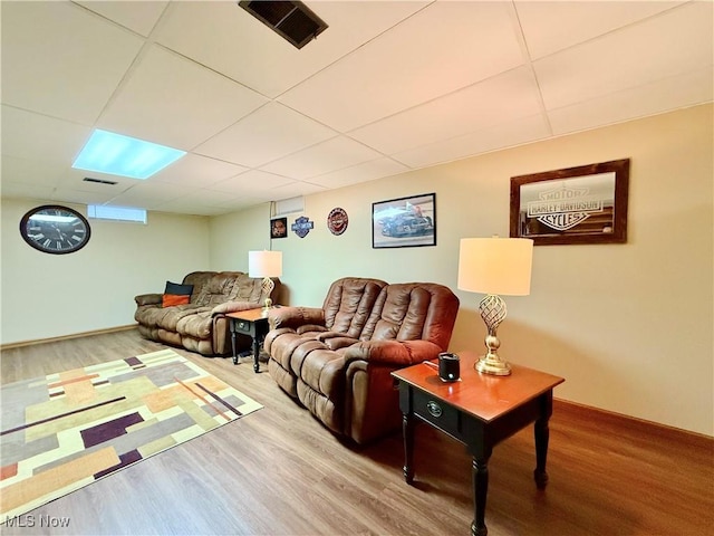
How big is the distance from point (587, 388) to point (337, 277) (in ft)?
9.05

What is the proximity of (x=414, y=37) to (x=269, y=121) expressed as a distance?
44.8 inches

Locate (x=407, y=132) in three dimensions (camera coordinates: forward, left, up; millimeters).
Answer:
(2215, -384, 1024)

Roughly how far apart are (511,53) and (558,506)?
225cm

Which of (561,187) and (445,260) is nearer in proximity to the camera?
(561,187)

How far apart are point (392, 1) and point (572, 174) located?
1918 millimetres

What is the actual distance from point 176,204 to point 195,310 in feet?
6.20

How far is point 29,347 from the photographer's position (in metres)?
4.33

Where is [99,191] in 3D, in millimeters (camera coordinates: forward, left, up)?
(3973, 3486, 1036)

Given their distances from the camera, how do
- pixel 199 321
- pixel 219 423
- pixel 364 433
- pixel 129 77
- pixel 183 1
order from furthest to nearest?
pixel 199 321 → pixel 219 423 → pixel 364 433 → pixel 129 77 → pixel 183 1

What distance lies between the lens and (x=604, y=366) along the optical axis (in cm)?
216

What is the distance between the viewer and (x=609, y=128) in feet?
6.92

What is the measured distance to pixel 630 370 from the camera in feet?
6.79

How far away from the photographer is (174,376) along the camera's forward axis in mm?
3182

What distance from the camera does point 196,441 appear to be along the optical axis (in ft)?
6.77

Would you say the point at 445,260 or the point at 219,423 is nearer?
the point at 219,423

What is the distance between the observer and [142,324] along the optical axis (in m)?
4.77

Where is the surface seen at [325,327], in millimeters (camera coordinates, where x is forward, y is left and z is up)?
(3201, 347, -652)

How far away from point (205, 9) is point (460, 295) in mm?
2651

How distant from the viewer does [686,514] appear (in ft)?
4.73

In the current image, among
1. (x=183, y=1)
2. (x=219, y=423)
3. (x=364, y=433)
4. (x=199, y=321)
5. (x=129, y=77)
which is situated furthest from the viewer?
(x=199, y=321)

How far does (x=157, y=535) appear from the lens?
1360mm
